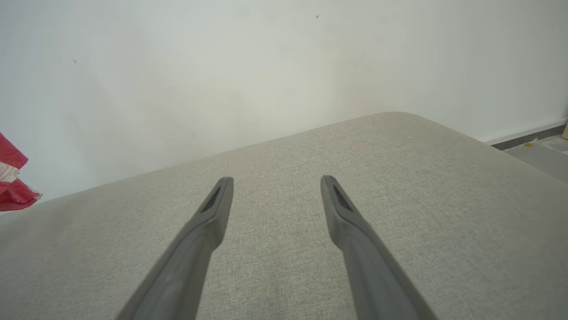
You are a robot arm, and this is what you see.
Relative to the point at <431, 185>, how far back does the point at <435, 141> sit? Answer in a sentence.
It's 7.9 centimeters deeper.
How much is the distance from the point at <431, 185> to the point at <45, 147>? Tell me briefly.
roughly 87.0 centimeters
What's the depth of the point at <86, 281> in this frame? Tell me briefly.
Estimated at 21.3 centimeters.
